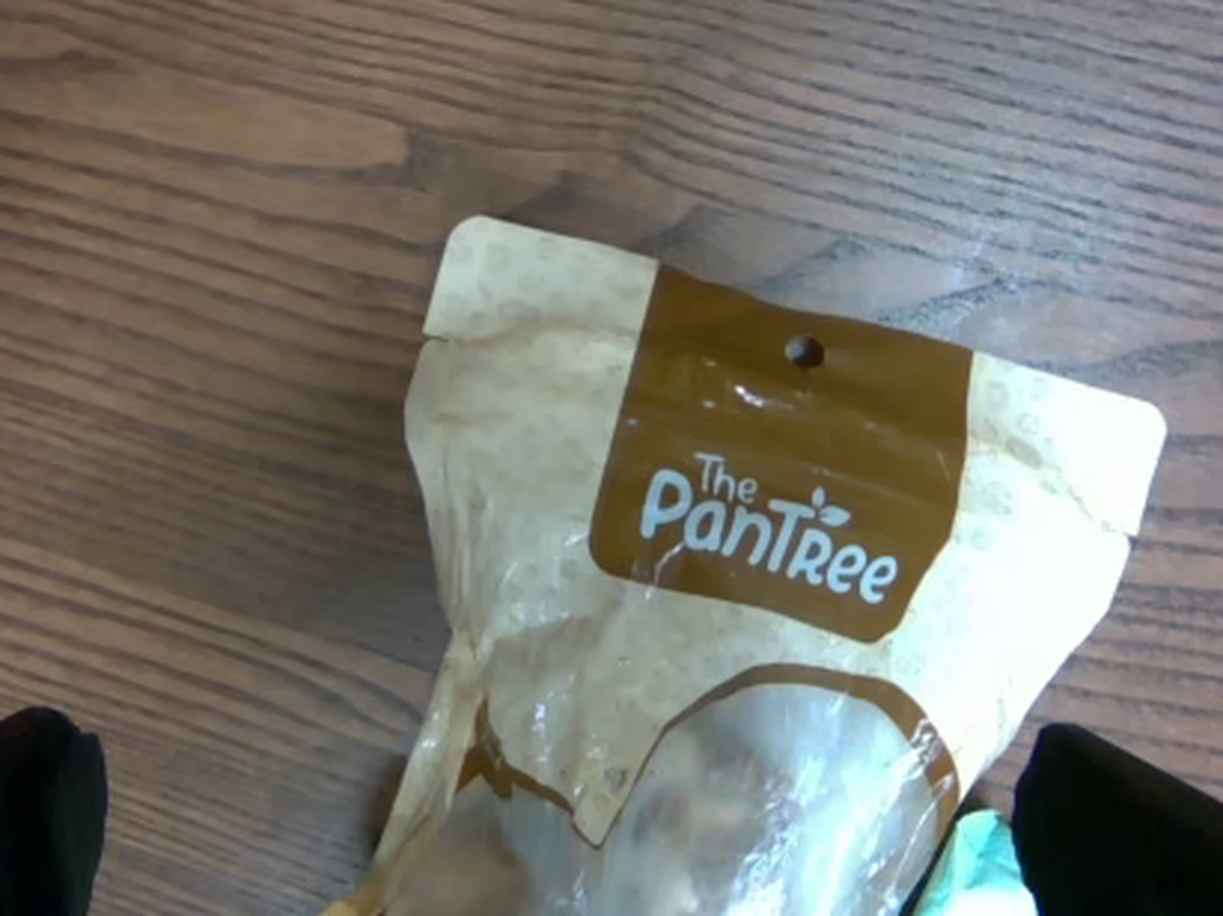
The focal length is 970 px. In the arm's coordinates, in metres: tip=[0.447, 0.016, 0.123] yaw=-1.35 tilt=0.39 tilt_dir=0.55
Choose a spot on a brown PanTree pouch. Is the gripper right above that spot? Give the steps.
Brown PanTree pouch: pixel (787, 513)
Going straight down, the gripper lands at: (606, 567)
Offset right in the image ≈ 0.034 m
Offset up in the image ≈ 0.010 m
Image right, in the arm's axes = (cos(yaw), sin(yaw)) = (cos(-1.35), sin(-1.35)) = (0.219, -0.976)
Image up, in the arm's axes = (-sin(yaw), cos(yaw)) = (0.976, 0.219)
Move = offset right × image right + offset up × image up = 0.034 × (0.219, -0.976) + 0.010 × (0.976, 0.219) = (0.017, -0.031) m
New position = tip + move = (0.447, 0.016) + (0.017, -0.031) = (0.464, -0.015) m
Distance to move = √(0.017² + (-0.031)²) = 0.035 m
Lined up (within 0.02 m)? 0.035 ≥ 0.02, so no
